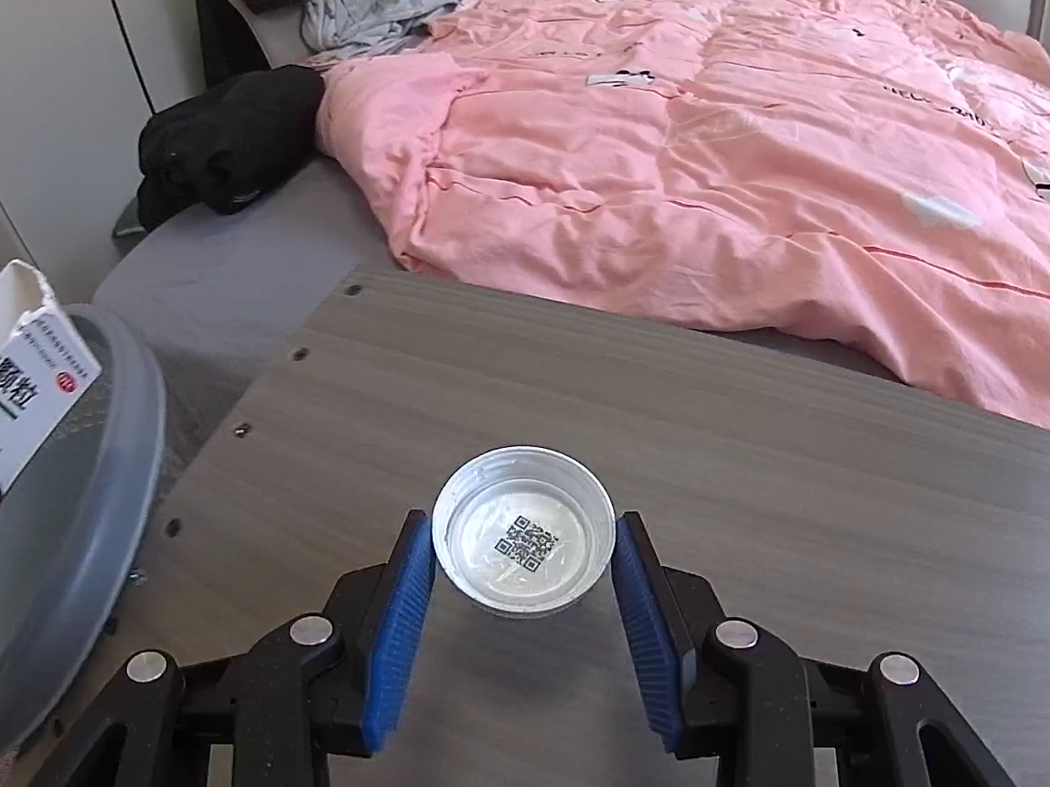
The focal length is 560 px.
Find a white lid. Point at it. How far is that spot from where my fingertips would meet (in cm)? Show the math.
Where the fingertips would meet: pixel (528, 540), depth: about 12.9 cm
White lid: pixel (520, 522), depth: about 12.0 cm
Ahead = object depth - fingertip depth = 12.0 - 12.9 = -0.9 cm
Right of the fingertips: about -0.2 cm
Down from the fingertips: about -0.7 cm
Distance = sqrt(ahead^2 + right^2 + down^2) = sqrt((-0.9)^2 + (-0.2)^2 + (-0.7)^2) = 1.2 cm
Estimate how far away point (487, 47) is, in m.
0.870
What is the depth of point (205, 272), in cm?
54.3
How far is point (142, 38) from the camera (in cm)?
102.0
